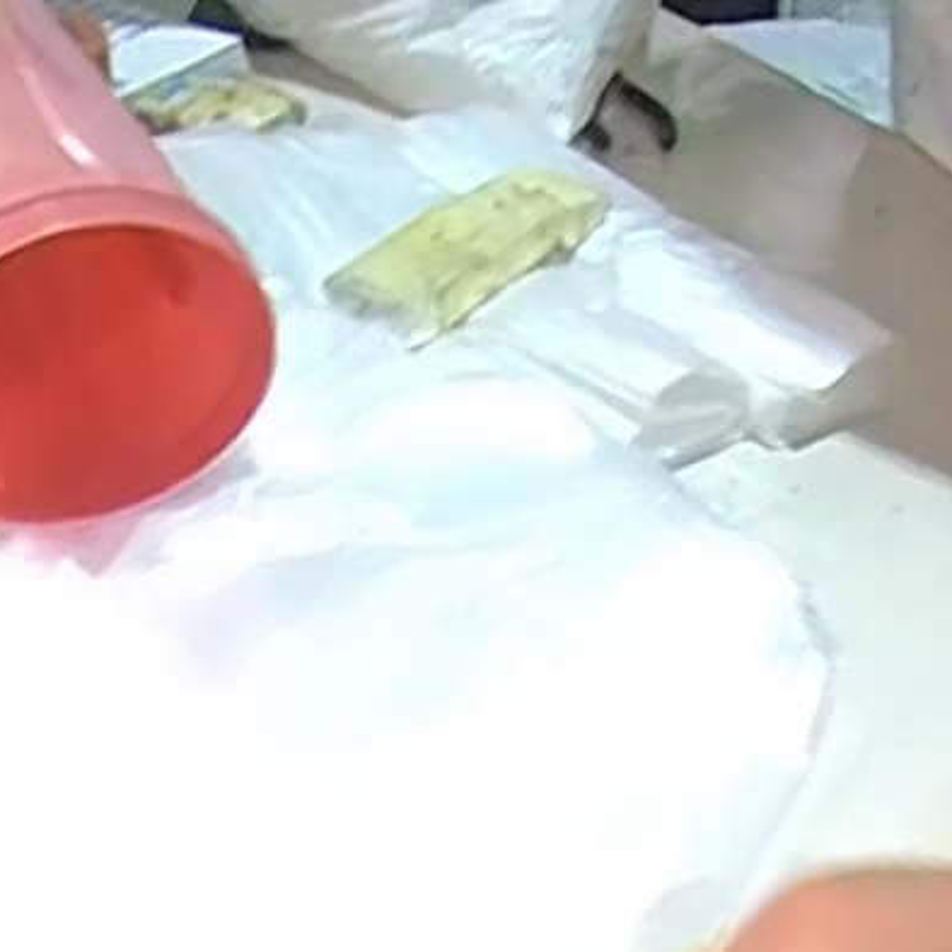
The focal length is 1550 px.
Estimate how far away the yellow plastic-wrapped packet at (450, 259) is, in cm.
84.1
